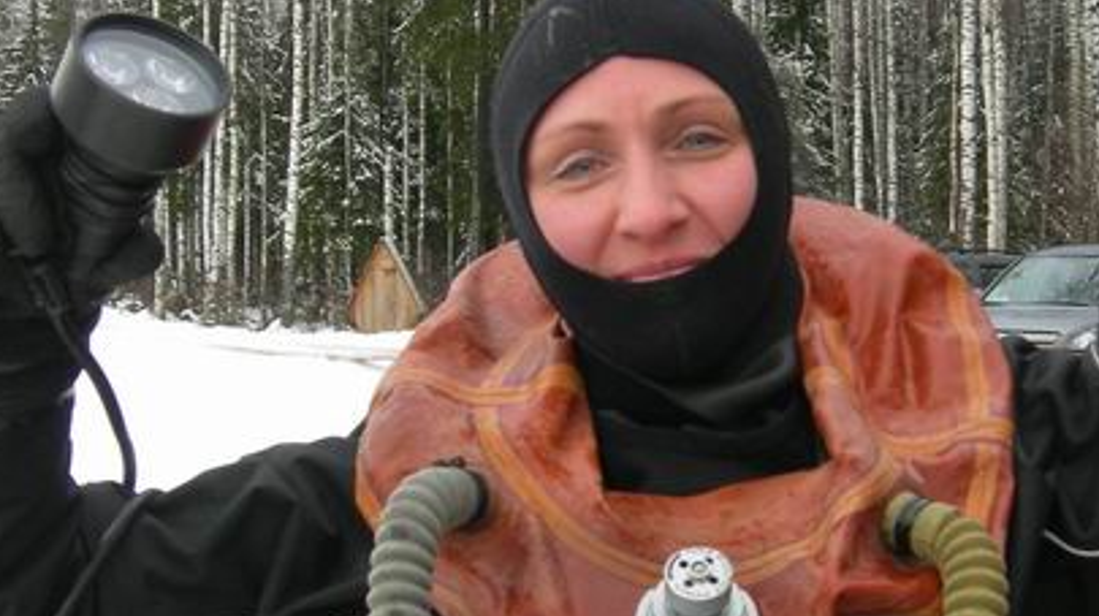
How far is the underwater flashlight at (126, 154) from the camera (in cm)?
113.0
